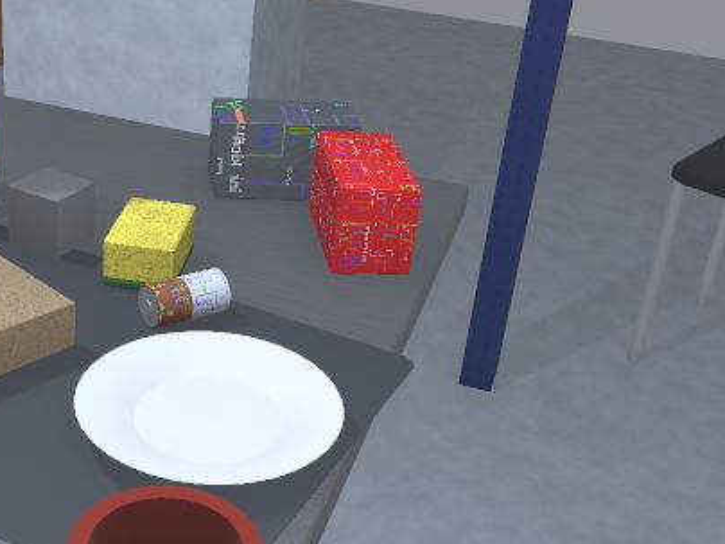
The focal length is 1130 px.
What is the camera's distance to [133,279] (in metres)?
0.863

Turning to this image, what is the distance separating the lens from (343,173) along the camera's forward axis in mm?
925

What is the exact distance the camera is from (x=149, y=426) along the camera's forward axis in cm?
70.6

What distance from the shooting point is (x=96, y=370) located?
28.77 inches

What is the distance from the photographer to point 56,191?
35.13 inches

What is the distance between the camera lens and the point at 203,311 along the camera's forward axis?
2.717ft

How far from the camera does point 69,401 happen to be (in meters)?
0.725

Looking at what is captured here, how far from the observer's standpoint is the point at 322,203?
976 millimetres

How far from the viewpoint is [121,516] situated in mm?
571
